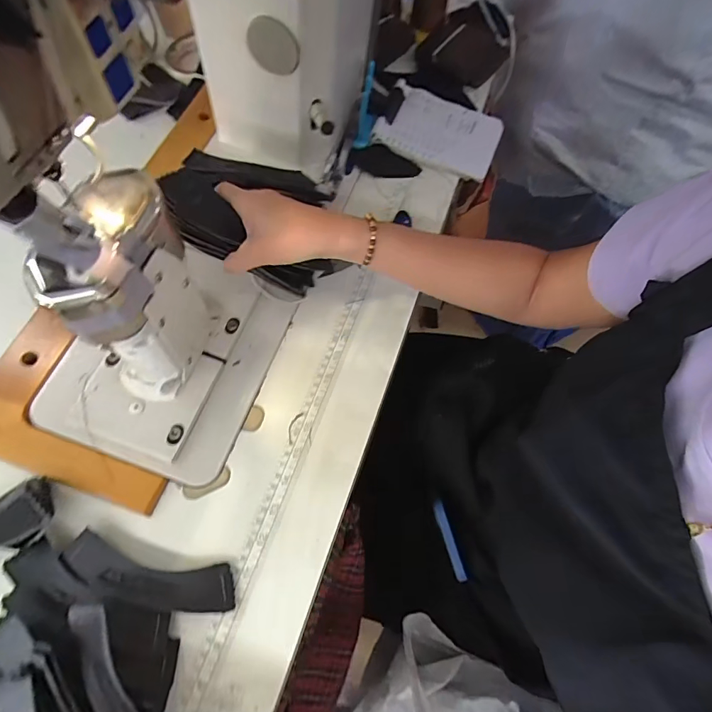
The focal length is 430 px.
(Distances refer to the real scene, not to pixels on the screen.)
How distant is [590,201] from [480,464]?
0.507 meters

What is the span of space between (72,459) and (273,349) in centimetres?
19.6

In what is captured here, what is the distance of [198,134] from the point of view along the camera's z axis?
0.503m

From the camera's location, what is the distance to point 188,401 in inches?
15.06

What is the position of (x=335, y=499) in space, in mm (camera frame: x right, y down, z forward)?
(-17, 124, 368)

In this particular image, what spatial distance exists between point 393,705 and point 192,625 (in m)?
0.217

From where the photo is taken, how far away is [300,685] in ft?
1.308

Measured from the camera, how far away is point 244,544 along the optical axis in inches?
13.86

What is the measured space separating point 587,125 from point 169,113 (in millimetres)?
581

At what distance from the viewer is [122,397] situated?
378 mm

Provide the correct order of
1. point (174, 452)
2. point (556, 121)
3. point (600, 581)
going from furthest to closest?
point (556, 121), point (174, 452), point (600, 581)

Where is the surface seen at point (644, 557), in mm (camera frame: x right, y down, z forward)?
(142, 99, 209)

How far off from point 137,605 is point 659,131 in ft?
2.656

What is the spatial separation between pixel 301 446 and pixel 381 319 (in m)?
0.148

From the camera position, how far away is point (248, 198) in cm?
36.3

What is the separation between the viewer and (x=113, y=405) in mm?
375

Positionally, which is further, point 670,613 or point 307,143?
point 307,143

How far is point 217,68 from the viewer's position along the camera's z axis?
0.414 m

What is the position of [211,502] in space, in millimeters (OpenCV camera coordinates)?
(-124, 126, 366)

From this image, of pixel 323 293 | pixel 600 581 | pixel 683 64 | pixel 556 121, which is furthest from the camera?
pixel 556 121

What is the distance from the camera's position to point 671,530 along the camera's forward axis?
19.9 cm

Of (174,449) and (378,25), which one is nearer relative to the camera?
(174,449)
